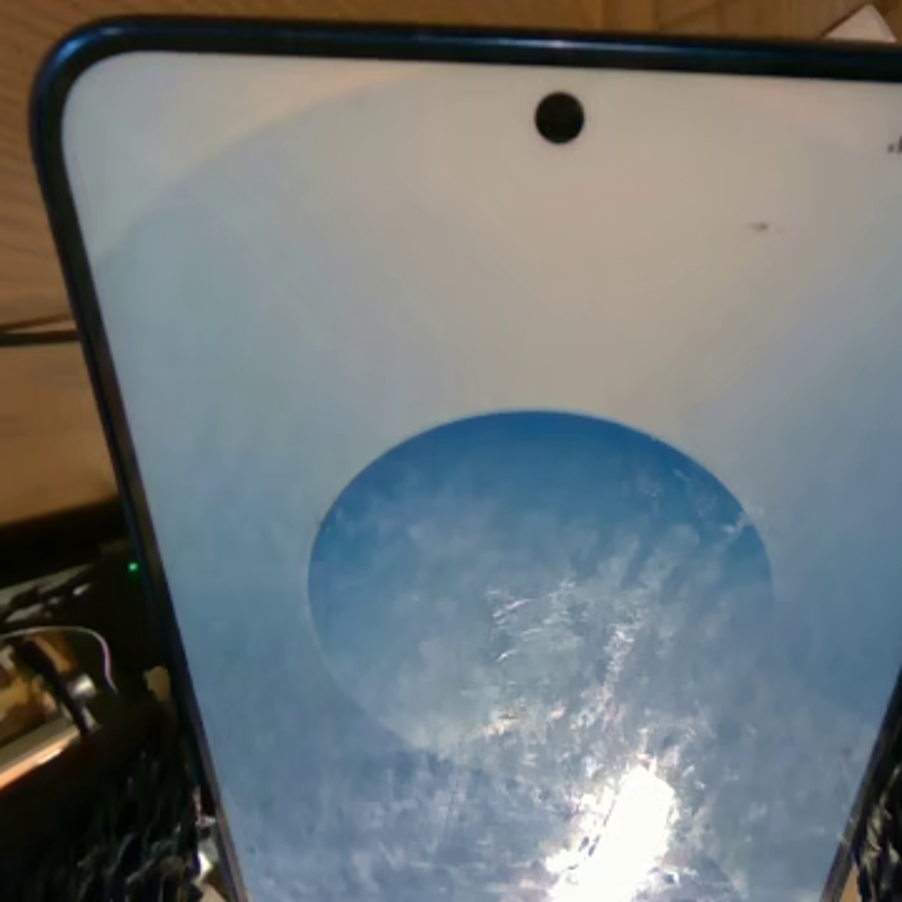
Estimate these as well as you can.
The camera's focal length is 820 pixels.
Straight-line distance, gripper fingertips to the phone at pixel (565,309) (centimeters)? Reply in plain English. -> Measured at the fingertips, my distance to the phone at pixel (565,309) is 5.5 cm.
